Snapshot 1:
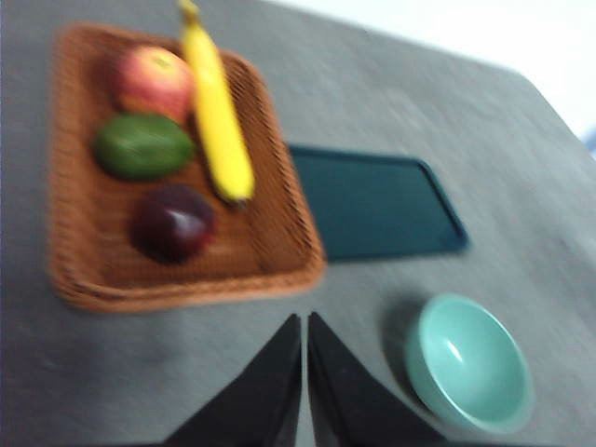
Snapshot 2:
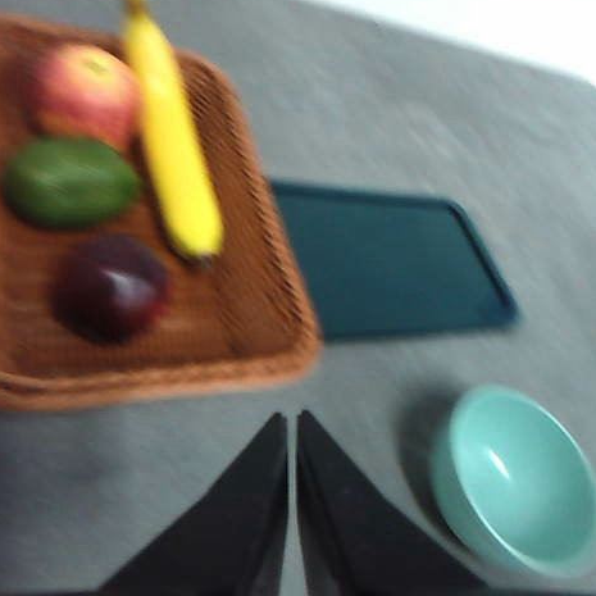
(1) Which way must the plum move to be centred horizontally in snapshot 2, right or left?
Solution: right
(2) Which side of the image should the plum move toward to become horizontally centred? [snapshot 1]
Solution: right
